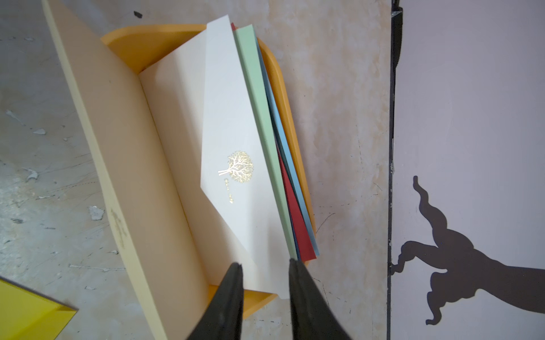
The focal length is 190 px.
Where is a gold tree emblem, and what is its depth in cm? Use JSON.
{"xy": [241, 165], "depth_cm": 15.4}
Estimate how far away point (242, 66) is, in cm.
15.2
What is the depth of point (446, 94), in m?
0.333
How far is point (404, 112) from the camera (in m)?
0.384
